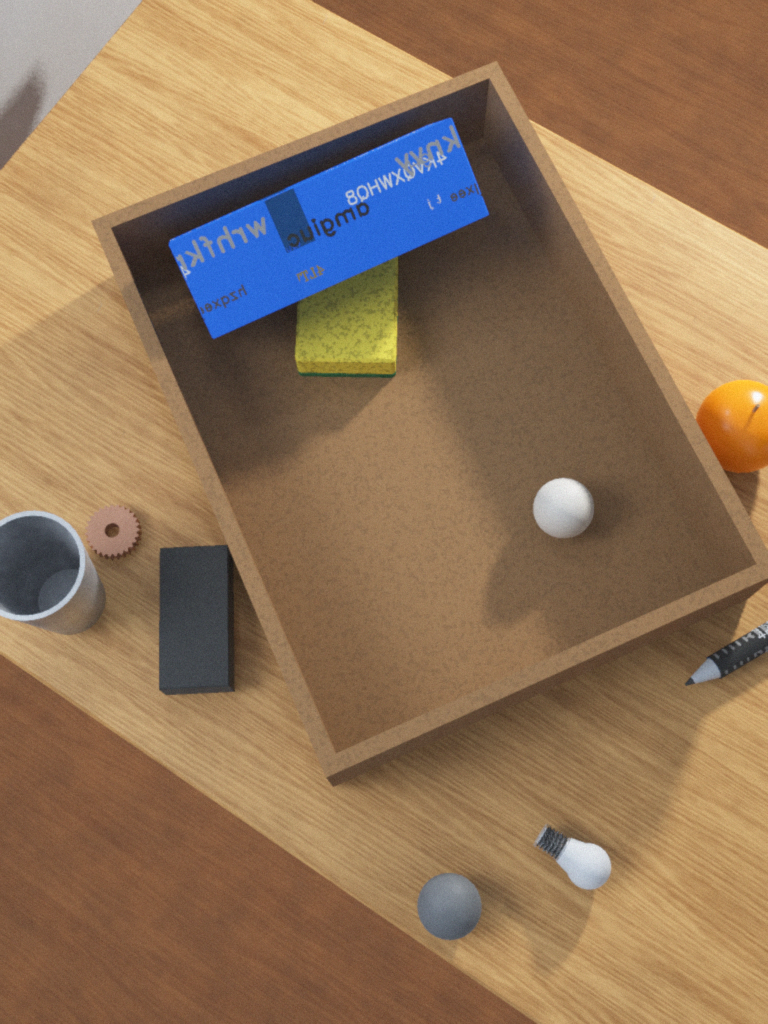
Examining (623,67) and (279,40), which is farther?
(623,67)

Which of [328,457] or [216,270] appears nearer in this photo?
[216,270]

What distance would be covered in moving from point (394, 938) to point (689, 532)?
0.898 meters

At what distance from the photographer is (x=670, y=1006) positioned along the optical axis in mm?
752

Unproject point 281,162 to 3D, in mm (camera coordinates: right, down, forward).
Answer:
(-70, -238, 842)

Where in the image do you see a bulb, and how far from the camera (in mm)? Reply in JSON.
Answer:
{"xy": [576, 858], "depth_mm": 755}

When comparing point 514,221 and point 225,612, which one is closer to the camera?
point 225,612

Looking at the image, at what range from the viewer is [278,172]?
0.852 metres

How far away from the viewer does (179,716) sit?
31.81 inches

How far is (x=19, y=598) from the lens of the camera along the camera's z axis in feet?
2.609

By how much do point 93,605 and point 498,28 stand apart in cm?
143.7

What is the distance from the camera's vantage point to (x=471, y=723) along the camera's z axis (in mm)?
796

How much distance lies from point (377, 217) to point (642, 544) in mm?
278

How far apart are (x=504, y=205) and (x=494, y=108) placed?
70 millimetres

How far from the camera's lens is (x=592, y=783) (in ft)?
2.596

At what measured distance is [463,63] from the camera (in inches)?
75.06

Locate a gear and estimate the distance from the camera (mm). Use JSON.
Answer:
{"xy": [108, 522], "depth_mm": 837}

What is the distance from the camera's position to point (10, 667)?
1649mm

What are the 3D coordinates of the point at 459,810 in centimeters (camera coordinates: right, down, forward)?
(4.8, 19.0, 78.8)
